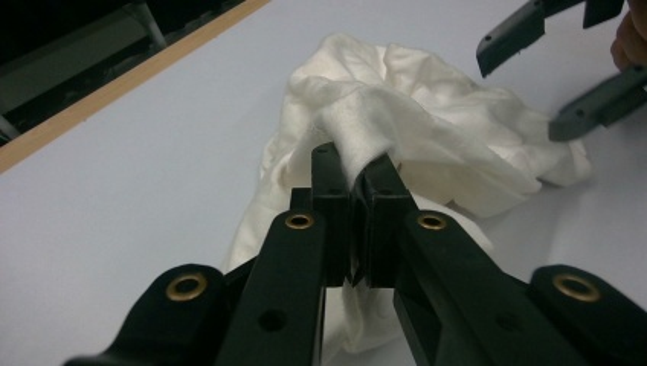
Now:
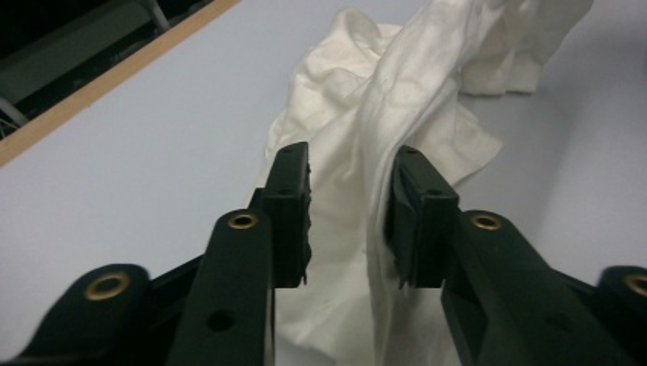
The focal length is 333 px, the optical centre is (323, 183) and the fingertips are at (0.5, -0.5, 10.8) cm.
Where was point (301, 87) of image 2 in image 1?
[290, 105]
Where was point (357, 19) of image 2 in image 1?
[346, 42]
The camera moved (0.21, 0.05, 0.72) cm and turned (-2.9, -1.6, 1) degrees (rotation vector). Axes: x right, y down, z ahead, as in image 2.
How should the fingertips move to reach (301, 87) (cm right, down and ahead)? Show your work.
Same point in image 1: (290, 105)
Lens distortion: small
Corrected for the turn = (290, 105) rotated by (2.9, 1.6, -1) degrees = (297, 88)
Shift in x = 297 - 301 = -4 px, too small to triangulate
Depth ≈ 21.5 cm
Right of the camera = (x - centre x) * depth / focal length = (301 - 323) * 21.5 / 333 = -1.4 cm
Down from the camera = (y - centre y) * depth / focal length = (87 - 183) * 21.5 / 333 = -6.2 cm
Offset = (right, down, depth) - fingertips = (-1.4, -6.2, 21.5) - (0.5, -0.5, 10.8) = (-1.9, -5.7, 10.7) cm
Would the fingertips close on that exact spot? no
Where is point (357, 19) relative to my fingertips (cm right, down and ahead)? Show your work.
Same point in image 1: (346, 42)
Lens distortion: small
Corrected for the turn = (346, 42) rotated by (2.9, 1.6, -1) degrees = (353, 21)
Shift in x = 353 - 357 = -4 px, too small to triangulate
Depth ≈ 24.7 cm
Right of the camera ≈ 2.6 cm
Down from the camera ≈ -12.3 cm
Offset = (right, down, depth) - fingertips = (2.6, -12.3, 24.7) - (0.5, -0.5, 10.8) = (2.1, -11.8, 13.9) cm
Would the fingertips close on that exact spot? no
